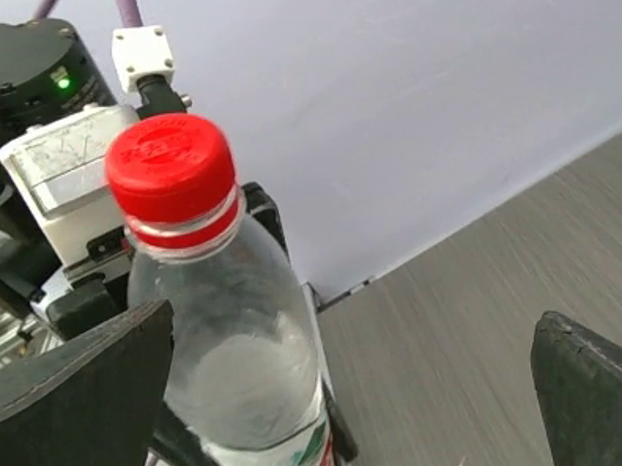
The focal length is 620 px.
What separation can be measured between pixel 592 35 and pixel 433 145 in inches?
9.56

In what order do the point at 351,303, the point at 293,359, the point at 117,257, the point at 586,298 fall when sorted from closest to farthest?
the point at 293,359, the point at 117,257, the point at 586,298, the point at 351,303

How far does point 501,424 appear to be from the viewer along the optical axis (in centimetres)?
54.8

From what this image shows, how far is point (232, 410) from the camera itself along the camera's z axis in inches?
7.85

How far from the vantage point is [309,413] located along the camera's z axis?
0.218 metres

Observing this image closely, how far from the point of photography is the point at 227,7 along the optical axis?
0.698 m

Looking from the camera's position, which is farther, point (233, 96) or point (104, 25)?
point (233, 96)

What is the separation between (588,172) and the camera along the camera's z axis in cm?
73.1

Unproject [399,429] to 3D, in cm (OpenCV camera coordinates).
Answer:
(8.9, 19.7, 61.2)

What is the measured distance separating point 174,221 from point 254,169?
649 millimetres

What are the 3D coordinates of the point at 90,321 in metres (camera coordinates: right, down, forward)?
(-0.081, 0.033, 0.233)

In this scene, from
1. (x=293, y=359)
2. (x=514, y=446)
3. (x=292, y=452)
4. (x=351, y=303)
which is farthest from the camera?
(x=351, y=303)

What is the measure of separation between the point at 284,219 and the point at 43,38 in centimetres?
57.1

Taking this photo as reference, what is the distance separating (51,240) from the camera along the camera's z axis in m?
0.228

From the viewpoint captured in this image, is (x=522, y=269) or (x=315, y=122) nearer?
(x=522, y=269)

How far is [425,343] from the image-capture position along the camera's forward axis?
2.214 ft

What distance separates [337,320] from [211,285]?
0.629 m

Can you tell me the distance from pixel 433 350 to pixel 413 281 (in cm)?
12.5

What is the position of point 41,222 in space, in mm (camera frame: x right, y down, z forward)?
(-90, -3, 215)

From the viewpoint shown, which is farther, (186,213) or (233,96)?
(233,96)

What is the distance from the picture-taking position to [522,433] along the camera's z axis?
52.9cm

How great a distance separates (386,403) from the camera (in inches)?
25.43

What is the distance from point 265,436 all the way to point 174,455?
67mm
